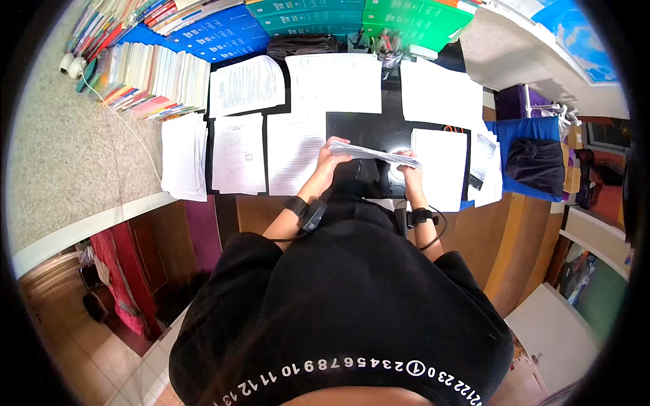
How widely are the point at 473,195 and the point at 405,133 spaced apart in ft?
2.081

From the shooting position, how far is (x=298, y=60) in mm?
578

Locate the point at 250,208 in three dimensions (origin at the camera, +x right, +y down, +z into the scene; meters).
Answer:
(-0.535, 0.093, 1.490)

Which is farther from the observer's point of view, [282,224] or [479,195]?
[479,195]

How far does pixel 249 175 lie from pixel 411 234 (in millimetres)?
587

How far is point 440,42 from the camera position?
480 millimetres

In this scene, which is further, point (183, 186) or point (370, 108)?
point (183, 186)

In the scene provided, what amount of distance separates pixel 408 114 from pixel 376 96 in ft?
0.430

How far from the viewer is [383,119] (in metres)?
0.656

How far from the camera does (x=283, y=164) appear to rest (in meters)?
0.724

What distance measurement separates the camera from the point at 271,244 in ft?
1.273

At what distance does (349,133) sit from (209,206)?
137.2cm

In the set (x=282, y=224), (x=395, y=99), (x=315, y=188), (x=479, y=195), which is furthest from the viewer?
(x=479, y=195)

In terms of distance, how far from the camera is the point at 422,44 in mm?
509

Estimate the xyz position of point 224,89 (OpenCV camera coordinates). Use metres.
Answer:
(-0.382, -0.420, 0.672)

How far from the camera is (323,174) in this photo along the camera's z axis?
46.5 cm

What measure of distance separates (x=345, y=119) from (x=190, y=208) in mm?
1579

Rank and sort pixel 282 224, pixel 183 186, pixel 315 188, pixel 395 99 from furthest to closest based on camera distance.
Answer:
pixel 183 186 > pixel 395 99 > pixel 315 188 > pixel 282 224

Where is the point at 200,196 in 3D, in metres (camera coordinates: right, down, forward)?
(-0.504, 0.003, 0.752)

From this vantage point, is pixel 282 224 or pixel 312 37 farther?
pixel 312 37

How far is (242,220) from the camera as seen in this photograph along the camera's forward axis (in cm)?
152.5

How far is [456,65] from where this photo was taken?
1.837ft

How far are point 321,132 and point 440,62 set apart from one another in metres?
0.545
